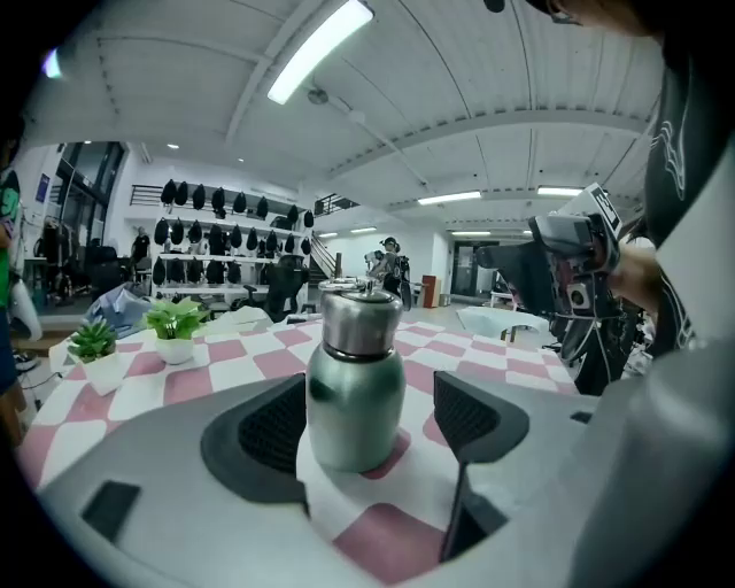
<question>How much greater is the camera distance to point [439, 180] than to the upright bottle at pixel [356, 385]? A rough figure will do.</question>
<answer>9 feet</answer>
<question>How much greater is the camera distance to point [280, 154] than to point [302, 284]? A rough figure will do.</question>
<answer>1 foot</answer>
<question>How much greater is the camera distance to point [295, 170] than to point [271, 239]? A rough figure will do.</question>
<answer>2 feet</answer>
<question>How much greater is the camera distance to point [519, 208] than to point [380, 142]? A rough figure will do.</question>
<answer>4 feet</answer>
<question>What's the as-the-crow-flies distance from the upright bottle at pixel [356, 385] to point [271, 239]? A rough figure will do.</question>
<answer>8 feet</answer>
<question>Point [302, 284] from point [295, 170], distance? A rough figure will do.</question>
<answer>7 feet</answer>
